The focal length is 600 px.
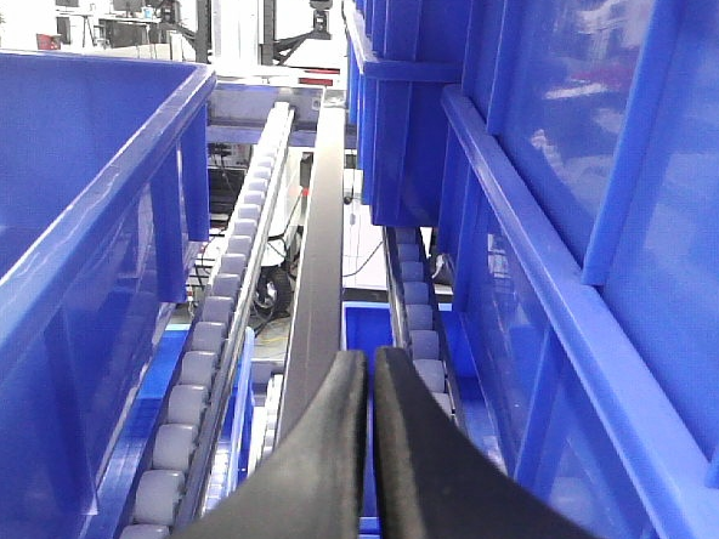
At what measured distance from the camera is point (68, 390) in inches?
11.02

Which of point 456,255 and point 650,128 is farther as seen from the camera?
point 456,255

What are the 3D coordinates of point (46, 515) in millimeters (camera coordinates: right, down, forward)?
(-140, 110, 279)

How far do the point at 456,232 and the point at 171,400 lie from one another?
0.27 metres

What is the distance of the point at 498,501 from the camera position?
67 millimetres

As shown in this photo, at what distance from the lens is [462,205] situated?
50.8 cm

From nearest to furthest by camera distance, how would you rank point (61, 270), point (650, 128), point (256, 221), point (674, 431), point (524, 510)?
1. point (524, 510)
2. point (674, 431)
3. point (650, 128)
4. point (61, 270)
5. point (256, 221)

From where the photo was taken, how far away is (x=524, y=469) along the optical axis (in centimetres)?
31.8

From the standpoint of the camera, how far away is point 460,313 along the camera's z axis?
1.646 ft

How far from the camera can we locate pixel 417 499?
68 mm

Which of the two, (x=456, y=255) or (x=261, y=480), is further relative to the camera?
(x=456, y=255)

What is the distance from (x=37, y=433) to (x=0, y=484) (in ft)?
0.10

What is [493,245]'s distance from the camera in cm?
40.5

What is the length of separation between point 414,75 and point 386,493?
507 millimetres

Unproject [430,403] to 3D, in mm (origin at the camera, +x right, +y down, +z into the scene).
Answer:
(11, 21, 94)

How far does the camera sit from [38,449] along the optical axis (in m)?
0.26

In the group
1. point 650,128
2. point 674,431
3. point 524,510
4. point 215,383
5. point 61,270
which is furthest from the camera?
point 215,383

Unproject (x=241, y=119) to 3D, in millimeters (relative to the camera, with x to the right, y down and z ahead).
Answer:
(-210, -268, 1065)

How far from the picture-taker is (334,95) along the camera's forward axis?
1.01 metres

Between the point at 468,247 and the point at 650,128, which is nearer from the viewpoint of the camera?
the point at 650,128

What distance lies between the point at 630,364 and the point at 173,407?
303 mm

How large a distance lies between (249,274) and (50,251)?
0.34 meters

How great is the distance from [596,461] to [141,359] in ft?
1.02
